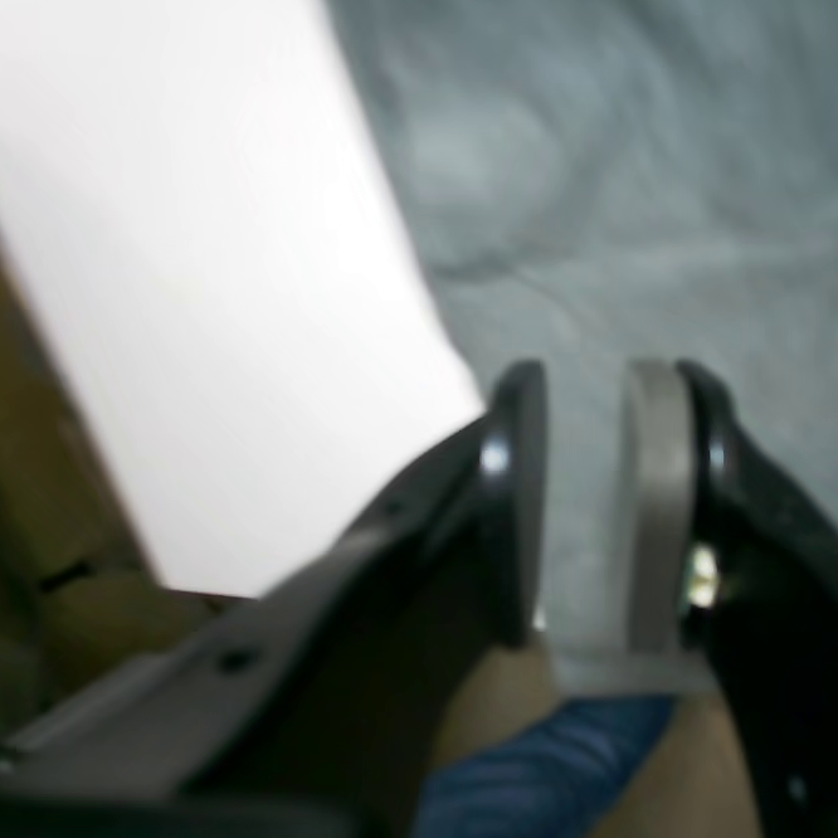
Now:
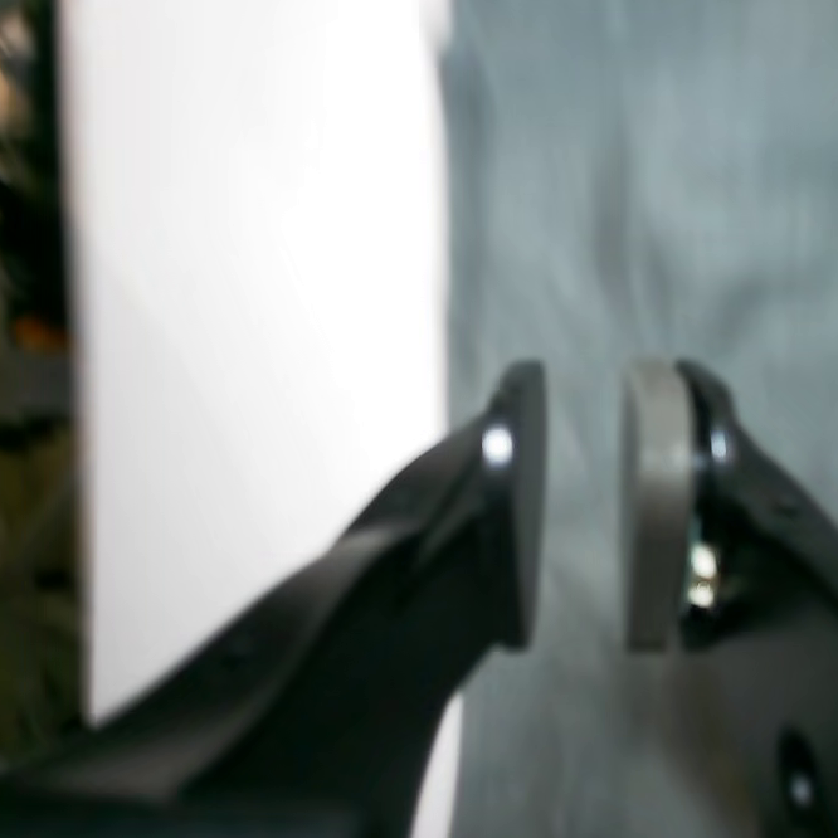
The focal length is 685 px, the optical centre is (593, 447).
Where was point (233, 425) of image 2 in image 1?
[171, 267]
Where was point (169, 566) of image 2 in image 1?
[177, 436]
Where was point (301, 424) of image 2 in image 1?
[227, 236]
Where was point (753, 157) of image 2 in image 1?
out of view
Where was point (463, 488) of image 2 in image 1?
on the gripper
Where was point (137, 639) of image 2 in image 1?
[181, 516]
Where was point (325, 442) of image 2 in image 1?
[255, 245]
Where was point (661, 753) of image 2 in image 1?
hidden
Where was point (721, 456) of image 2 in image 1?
on the gripper
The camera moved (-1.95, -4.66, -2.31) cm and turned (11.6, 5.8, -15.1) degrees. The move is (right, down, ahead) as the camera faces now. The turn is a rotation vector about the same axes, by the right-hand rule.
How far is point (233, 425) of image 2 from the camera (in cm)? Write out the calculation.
Match in image 1: (171, 267)
Lens distortion: small
Corrected for the turn = (171, 267) rotated by (-11.6, -5.8, 15.1) degrees = (140, 288)
Parallax in y = 288 - 425 = -137 px
Pixels from centre = 288 - 447 = -159 px
Depth = (focal length * move down - pixels from centre * move ahead) / parallax = (685 * (-4.66) - (-159) * (-2.31)) / (-137) = (-3192.1 - 367.29) / (-137) = -3559.39 / (-137) = 26.0 cm
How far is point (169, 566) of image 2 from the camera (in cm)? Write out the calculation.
Match in image 1: (177, 436)
Lens distortion: small
Corrected for the turn = (177, 436) rotated by (-11.6, -5.8, 15.1) degrees = (76, 452)
Parallax in y = 452 - 566 = -114 px
Pixels from centre = 452 - 447 = 5 px
Depth = (focal length * move down - pixels from centre * move ahead) / parallax = (685 * (-4.66) - 5 * (-2.31)) / (-114) = (-3192.1 - (-11.55)) / (-114) = -3180.55 / (-114) = 27.9 cm
